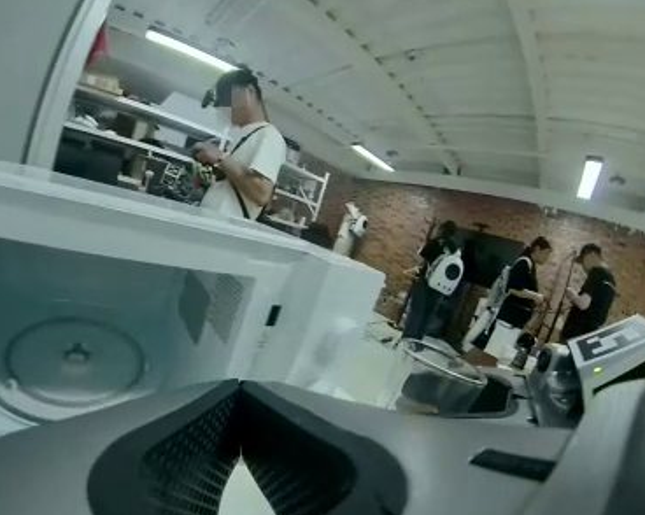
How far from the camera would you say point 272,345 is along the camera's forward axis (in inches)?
9.98

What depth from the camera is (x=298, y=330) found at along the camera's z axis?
0.791 ft

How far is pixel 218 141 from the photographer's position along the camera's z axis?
9.670ft

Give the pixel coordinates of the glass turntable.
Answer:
(69, 359)

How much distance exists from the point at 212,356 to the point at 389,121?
4.284 metres

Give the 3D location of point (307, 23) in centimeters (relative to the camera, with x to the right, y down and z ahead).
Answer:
(0.1, -198.4, 183.7)

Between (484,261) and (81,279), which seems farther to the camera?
(484,261)

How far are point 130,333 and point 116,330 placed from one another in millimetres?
22

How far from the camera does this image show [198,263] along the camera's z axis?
182 millimetres

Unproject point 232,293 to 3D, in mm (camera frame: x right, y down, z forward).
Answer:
(-88, 37, 251)

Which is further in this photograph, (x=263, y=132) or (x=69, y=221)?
(x=263, y=132)

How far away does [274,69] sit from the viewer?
2.957m

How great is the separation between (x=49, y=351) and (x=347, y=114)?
14.546 ft

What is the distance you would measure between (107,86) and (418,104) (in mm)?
3613

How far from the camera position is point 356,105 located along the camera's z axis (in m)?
3.552

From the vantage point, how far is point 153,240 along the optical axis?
0.153 meters

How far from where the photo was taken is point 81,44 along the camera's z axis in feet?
0.866
